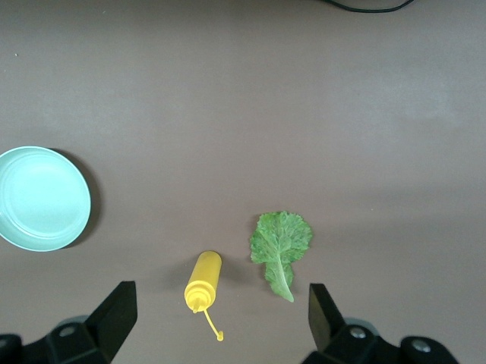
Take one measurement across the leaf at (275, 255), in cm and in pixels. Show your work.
Physical span ≈ 13.8 cm
Endpoints: (268, 280), (288, 212)
Span in the image = √((288 - 268)² + (280 - 212)²) = 71 px
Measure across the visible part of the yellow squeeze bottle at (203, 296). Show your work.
Physical span ≈ 4.5 cm
Endpoints: (184, 296), (215, 296)
Span in the image = 215 - 184 = 31 px
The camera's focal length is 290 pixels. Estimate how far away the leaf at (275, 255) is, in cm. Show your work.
Distance = focal length × physical span / span in the image = 290 × 13.8 / 71 = 56.4 cm
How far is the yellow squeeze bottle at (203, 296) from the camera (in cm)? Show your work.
Distance = focal length × physical span / span in the image = 290 × 4.5 / 31 = 42.1 cm
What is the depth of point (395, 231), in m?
0.570
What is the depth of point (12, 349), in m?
0.096
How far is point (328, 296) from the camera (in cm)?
13.0
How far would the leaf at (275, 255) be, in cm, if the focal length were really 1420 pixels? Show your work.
Distance = focal length × physical span / span in the image = 1420 × 13.8 / 71 = 276.0 cm
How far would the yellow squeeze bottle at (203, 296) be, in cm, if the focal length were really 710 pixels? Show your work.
Distance = focal length × physical span / span in the image = 710 × 4.5 / 31 = 103.1 cm
